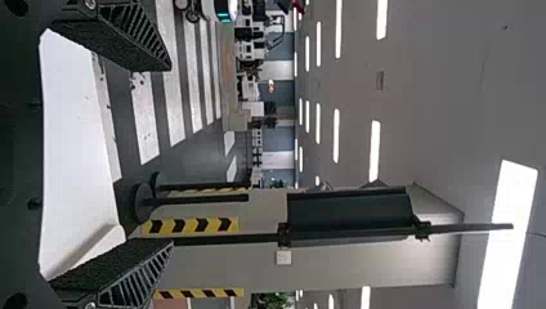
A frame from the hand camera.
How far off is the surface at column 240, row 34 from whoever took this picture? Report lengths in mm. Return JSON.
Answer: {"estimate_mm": 8561}
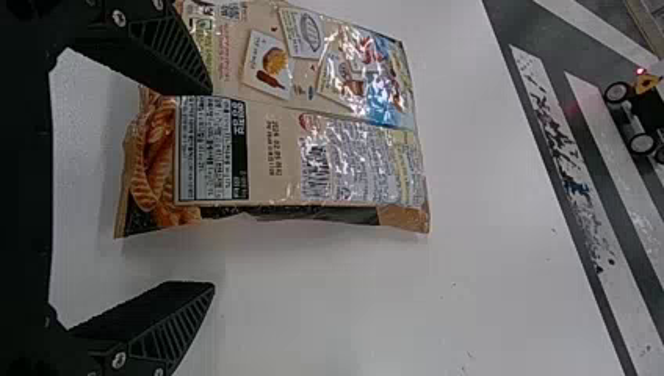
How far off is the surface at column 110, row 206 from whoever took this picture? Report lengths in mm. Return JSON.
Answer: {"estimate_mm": 180}
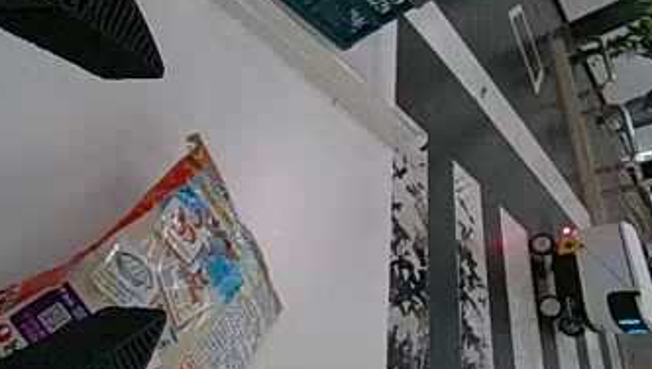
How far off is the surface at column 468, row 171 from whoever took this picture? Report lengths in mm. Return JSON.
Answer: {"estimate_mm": 2945}
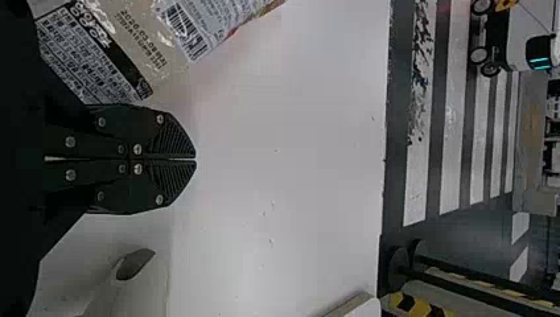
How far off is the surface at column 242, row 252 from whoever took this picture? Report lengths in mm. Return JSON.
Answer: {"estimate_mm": 263}
